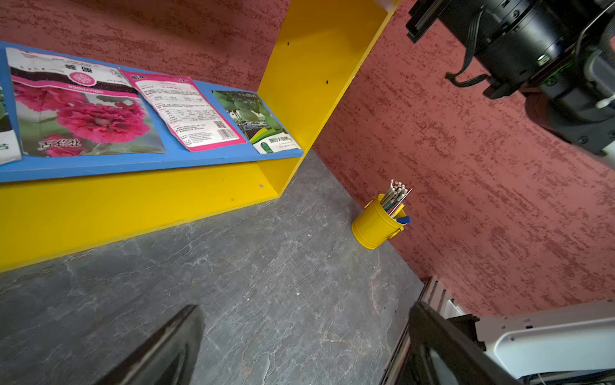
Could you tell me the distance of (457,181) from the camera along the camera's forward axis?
59.0 cm

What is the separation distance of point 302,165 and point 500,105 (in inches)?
20.52

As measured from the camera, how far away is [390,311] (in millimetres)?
490

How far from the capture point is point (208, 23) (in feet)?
1.605

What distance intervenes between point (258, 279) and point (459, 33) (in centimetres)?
41.2

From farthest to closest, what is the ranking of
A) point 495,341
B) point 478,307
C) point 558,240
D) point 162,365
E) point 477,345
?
point 478,307 > point 558,240 > point 477,345 > point 495,341 > point 162,365

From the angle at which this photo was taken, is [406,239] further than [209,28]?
Yes

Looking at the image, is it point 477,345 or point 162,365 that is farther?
point 477,345

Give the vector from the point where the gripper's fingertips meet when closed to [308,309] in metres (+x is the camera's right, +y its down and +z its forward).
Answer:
(0.006, 0.150, 0.298)

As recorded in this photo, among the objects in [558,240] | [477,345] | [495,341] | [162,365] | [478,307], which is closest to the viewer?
[162,365]

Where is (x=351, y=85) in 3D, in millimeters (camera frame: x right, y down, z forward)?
(159, -337, 735)

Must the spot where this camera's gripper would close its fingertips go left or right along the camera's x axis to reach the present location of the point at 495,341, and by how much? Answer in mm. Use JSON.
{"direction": "right", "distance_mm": 261}

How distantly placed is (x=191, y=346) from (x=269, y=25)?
68.6 cm

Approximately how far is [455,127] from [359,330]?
527mm

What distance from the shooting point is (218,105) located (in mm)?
400

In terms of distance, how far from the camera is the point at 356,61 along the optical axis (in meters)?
0.357

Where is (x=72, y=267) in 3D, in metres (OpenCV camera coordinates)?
(-0.289, 0.089, 0.268)

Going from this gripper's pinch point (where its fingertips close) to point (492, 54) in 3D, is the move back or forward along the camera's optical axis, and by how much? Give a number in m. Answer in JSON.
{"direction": "forward", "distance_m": 0.115}

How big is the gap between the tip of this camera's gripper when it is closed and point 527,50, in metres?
0.280

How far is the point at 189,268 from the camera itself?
0.336 metres

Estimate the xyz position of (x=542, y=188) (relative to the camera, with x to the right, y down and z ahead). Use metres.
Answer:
(0.540, -0.005, 0.490)

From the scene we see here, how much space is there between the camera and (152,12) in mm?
419

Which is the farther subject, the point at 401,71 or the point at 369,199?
the point at 369,199

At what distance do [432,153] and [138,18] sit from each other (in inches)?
29.20

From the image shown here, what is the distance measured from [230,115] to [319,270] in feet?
1.119

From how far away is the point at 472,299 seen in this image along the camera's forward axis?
0.614m

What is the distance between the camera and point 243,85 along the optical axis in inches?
26.06
